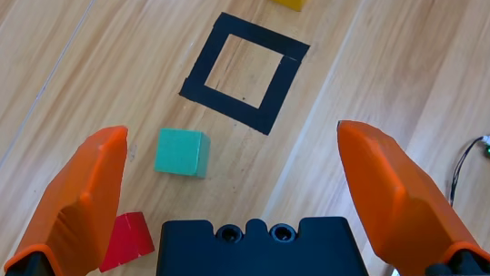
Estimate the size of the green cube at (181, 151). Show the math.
Real size ≈ 4.8 cm
Edges: (157, 149), (208, 155)
Apparent size = √((208 - 157)² + (155 - 149)²) = 51 px
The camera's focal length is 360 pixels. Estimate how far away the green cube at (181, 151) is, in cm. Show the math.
Depth = focal length · real size / apparent size = 360 · 4.8 / 51 = 33.9 cm
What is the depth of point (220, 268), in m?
0.072
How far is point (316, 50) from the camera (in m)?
0.358
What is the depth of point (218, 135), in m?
0.359
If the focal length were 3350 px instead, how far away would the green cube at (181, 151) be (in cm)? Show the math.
Depth = focal length · real size / apparent size = 3350 · 4.8 / 51 = 315.3 cm
